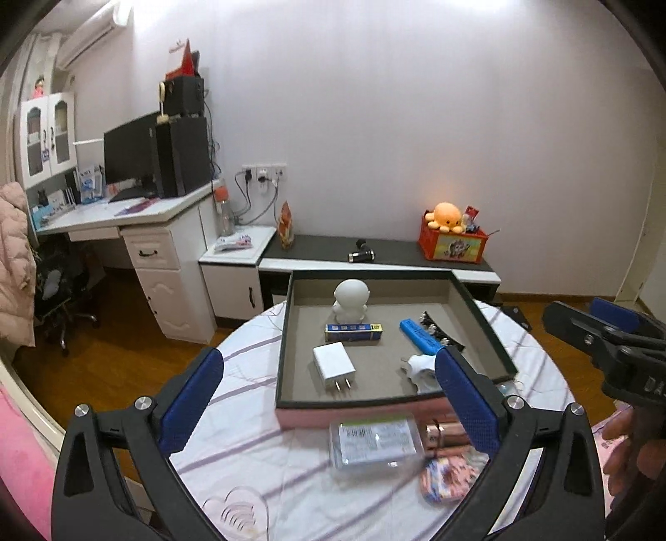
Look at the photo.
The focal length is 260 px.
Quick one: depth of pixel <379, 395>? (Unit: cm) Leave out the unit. 27.7
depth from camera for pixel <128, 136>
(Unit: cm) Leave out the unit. 95.8
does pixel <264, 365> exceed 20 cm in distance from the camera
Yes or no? Yes
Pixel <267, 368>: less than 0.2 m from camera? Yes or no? No
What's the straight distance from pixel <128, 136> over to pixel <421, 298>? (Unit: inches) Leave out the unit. 63.6
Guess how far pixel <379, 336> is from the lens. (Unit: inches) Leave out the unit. 13.7
